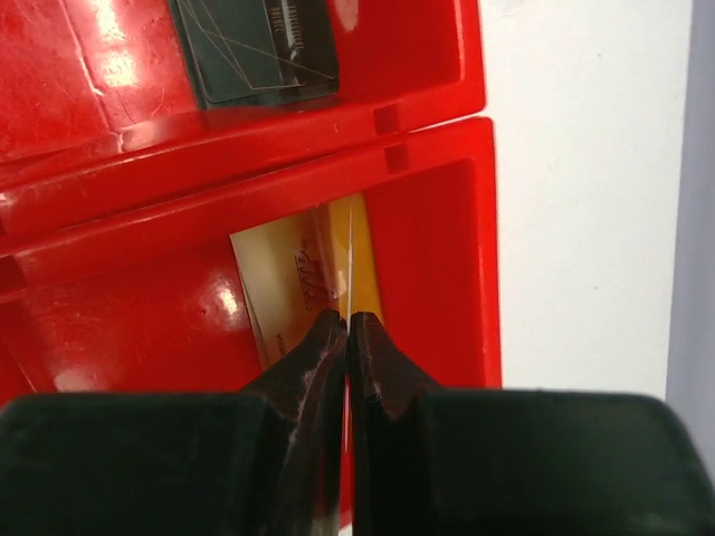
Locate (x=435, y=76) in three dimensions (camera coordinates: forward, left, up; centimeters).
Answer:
(12.5, -2.3, 5.4)

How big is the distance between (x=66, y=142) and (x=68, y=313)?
0.06 m

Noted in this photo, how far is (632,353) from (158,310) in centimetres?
36.6

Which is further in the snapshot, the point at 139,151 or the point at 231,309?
the point at 231,309

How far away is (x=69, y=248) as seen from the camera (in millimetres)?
85

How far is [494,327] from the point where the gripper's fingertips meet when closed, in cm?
5.2

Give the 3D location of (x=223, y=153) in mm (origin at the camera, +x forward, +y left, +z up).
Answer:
(96, 29, 24)

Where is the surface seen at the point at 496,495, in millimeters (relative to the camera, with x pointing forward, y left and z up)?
(29, -9, -15)

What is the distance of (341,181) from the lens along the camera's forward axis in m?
0.11

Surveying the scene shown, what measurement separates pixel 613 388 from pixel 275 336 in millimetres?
312

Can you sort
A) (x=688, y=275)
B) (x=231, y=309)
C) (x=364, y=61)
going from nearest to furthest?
(x=364, y=61), (x=231, y=309), (x=688, y=275)

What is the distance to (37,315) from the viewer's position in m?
0.15

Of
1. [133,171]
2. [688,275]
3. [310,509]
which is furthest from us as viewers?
[688,275]

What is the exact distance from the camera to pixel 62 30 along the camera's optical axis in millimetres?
134

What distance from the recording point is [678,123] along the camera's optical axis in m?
0.30

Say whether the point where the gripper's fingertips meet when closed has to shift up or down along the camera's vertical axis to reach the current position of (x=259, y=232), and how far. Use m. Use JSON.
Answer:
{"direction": "up", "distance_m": 0.031}

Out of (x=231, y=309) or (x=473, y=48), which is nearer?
(x=473, y=48)

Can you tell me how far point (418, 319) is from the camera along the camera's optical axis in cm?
18.6

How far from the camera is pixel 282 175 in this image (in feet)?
0.34

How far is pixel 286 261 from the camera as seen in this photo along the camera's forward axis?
0.599 ft

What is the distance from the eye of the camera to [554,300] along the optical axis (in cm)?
29.0

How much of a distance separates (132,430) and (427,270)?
0.468 feet

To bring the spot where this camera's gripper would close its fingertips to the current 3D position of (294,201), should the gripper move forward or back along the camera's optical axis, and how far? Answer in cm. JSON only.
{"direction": "back", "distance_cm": 4.5}

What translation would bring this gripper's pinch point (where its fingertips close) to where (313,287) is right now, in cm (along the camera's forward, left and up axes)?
(4.2, 1.5, 0.9)

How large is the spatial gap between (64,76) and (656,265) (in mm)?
389

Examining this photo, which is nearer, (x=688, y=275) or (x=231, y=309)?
(x=231, y=309)

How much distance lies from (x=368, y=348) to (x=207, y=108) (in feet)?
0.35
